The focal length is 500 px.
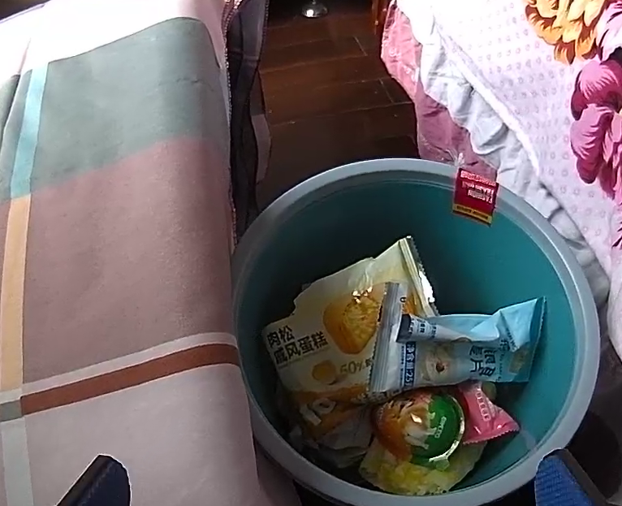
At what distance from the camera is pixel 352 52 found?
3.730ft

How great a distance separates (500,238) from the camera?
0.346m

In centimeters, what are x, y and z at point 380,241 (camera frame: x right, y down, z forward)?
(5.4, -0.9, 38.7)

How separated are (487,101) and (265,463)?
0.411 meters

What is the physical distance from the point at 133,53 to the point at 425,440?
0.355 m

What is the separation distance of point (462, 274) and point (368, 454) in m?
0.167

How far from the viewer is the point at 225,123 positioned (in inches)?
13.90

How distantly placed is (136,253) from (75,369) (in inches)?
2.68

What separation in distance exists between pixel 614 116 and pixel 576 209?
0.267 feet

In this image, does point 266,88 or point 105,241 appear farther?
point 266,88

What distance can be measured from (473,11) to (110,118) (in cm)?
33.9

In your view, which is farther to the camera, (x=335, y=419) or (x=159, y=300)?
(x=335, y=419)

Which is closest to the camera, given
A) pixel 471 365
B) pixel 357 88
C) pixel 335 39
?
pixel 471 365

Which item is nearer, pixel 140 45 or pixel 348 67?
pixel 140 45

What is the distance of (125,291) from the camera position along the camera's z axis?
23.8 centimetres

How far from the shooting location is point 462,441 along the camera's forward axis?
0.306 m

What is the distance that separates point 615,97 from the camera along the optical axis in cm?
29.3

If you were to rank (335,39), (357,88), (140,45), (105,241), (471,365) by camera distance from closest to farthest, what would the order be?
(105,241)
(471,365)
(140,45)
(357,88)
(335,39)

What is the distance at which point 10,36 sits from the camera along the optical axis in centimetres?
40.6

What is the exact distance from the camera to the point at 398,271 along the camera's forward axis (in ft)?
1.150

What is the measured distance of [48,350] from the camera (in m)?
0.223

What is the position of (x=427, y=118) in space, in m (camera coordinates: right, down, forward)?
(0.149, -0.179, 0.626)

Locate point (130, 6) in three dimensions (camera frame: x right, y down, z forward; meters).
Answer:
(-0.167, -0.234, 0.404)
